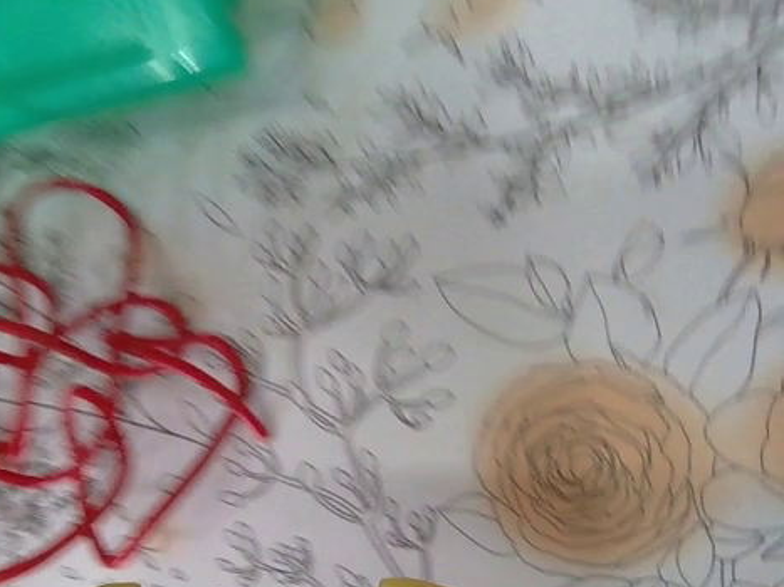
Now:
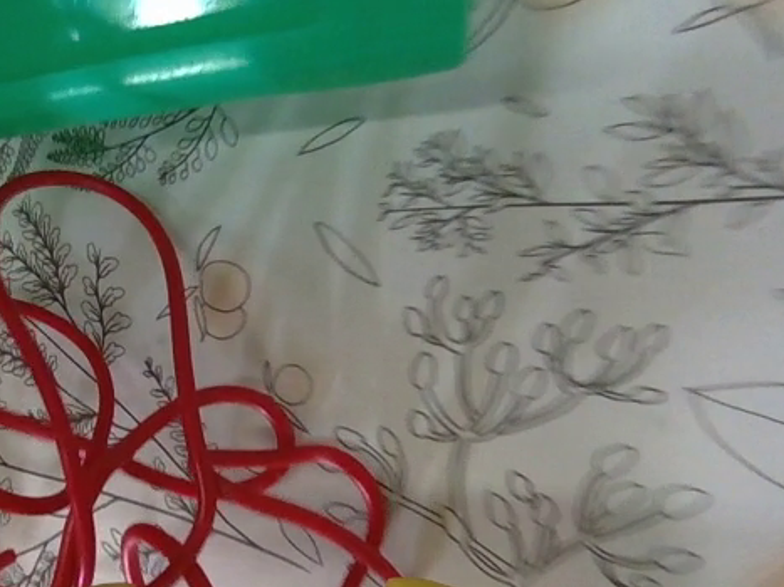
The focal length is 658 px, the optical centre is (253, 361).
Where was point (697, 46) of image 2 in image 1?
[415, 56]
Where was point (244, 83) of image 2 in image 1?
[115, 92]
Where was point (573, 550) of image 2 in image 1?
[376, 402]
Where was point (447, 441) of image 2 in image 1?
[289, 337]
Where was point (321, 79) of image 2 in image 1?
[161, 87]
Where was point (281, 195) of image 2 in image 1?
[171, 177]
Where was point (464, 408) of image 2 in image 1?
[297, 310]
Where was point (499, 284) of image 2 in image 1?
[312, 221]
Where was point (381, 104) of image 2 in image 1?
[231, 110]
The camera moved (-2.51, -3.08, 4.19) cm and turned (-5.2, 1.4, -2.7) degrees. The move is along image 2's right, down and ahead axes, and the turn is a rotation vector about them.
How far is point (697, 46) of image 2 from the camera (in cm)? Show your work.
Match in image 1: (415, 56)
Lens distortion: small
Corrected for the turn = (415, 56) rotated by (5.2, -1.4, 2.7) degrees = (421, -10)
Disparity in x = 421 − 697 = -276 px
Pixels from centre = 421 − 253 = 168 px
Depth = (focal length × move right − pixels from centre × move ahead) / disparity = (658 × (-2.51) − 168 × 4.19) / (-276) = (-1651.58 − 703.92) / (-276) = -2355.5 / (-276) = 8.5 cm
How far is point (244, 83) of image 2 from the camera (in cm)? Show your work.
Match in image 1: (115, 92)
Lens distortion: small
Corrected for the turn = (115, 92) rotated by (5.2, -1.4, 2.7) degrees = (107, 11)
Disparity in x = 107 − 244 = -137 px
Pixels from centre = 107 − 253 = -146 px
Depth = (focal length × move right − pixels from centre × move ahead) / disparity = (658 × (-2.51) − (-146) × 4.19) / (-137) = (-1651.58 − (-611.74)) / (-137) = -1039.84 / (-137) = 7.6 cm
